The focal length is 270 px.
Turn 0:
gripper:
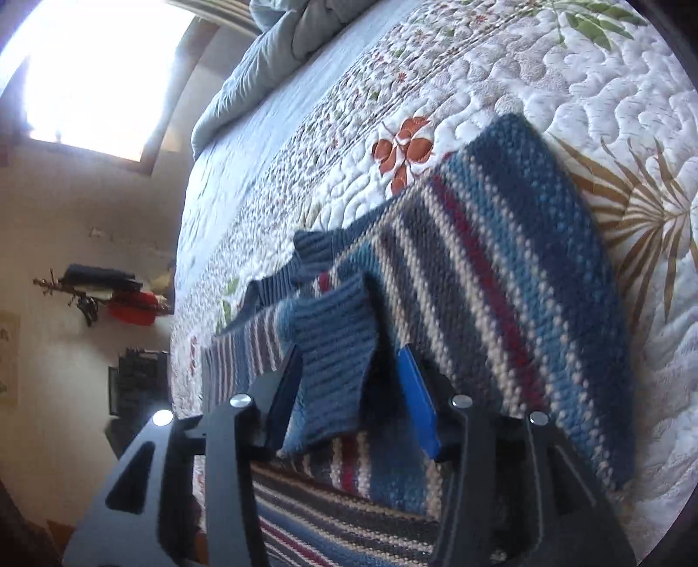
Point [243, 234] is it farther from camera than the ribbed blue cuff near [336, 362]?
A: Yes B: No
A

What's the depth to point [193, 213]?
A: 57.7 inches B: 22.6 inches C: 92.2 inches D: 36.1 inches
D

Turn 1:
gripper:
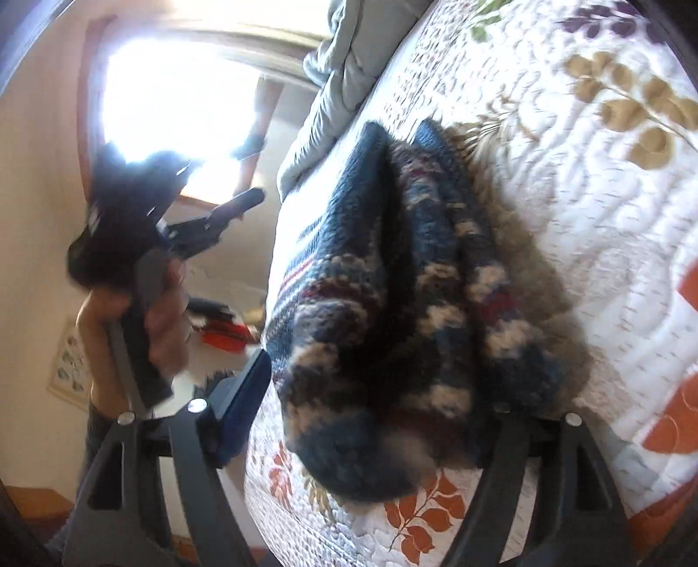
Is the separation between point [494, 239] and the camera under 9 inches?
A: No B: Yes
B

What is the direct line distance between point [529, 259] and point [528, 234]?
0.5 inches

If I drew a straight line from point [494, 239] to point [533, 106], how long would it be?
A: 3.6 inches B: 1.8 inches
A

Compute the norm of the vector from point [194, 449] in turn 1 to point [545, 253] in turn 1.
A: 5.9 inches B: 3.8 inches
A

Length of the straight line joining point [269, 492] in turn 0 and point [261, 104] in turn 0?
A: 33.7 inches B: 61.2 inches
A

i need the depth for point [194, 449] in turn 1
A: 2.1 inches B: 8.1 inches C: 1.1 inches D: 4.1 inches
A

